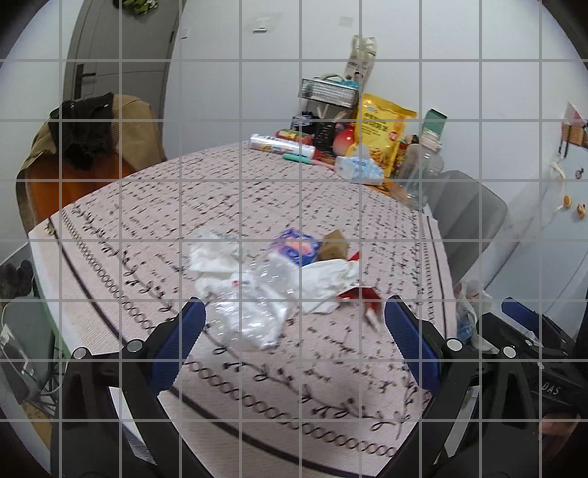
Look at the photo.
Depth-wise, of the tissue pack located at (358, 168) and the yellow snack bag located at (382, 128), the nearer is the tissue pack.
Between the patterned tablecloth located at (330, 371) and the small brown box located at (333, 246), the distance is 0.155 m.
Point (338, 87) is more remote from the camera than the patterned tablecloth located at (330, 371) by 0.615 m.
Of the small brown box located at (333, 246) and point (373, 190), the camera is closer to the small brown box located at (333, 246).
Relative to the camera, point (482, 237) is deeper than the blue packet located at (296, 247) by 0.276 m.
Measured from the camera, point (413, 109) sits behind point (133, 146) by 0.309 m.
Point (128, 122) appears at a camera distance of 0.502 m.
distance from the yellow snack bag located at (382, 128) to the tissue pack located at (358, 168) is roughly 0.255 m
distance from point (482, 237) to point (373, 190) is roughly 0.441 m
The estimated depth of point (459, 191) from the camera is 0.779 m.
